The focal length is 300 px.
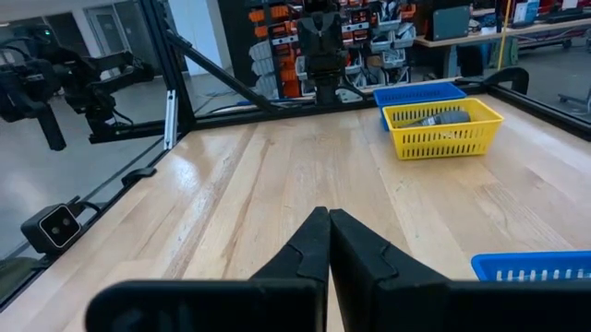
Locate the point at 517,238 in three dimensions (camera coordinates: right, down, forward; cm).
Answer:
(20.7, 6.6, 28.1)

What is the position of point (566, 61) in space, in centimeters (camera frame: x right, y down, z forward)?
(265.6, -105.0, 295.8)

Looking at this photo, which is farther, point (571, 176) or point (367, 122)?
point (367, 122)

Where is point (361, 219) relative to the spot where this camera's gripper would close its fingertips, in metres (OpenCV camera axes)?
(0.063, 0.040, 0.233)

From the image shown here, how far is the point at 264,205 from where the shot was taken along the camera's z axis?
1.305 ft

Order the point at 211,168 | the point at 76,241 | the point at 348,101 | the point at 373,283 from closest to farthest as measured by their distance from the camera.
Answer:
the point at 373,283 → the point at 76,241 → the point at 211,168 → the point at 348,101

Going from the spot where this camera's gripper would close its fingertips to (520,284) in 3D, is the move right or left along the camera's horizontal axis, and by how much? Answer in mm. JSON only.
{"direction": "right", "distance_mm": 16}

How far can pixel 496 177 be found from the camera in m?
0.372

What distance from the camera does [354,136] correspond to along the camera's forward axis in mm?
548

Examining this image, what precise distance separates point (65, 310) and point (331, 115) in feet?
1.768

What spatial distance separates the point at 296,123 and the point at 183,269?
0.411 meters

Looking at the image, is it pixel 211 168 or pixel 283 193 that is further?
pixel 211 168

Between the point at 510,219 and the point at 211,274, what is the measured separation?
305 mm

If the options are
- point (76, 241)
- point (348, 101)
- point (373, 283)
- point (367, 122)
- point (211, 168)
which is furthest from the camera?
point (348, 101)

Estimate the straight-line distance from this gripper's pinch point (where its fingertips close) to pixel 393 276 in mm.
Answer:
50

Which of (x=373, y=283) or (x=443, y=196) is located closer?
(x=373, y=283)

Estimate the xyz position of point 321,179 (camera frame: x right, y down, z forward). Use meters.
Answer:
(0.037, 0.016, 0.434)

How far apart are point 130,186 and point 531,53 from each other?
14.219ft

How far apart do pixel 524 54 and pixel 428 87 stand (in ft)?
12.601

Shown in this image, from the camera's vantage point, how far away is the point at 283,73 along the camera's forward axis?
232.6cm

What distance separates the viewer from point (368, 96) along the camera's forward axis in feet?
2.251

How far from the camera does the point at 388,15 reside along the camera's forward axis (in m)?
1.944

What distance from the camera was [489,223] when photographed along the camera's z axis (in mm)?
304

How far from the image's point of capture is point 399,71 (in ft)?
6.667

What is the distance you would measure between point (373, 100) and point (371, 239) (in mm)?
628

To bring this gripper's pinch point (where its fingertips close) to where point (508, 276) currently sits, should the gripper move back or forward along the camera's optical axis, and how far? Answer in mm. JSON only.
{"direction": "forward", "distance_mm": 91}

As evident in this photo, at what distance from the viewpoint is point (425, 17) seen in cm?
182.4
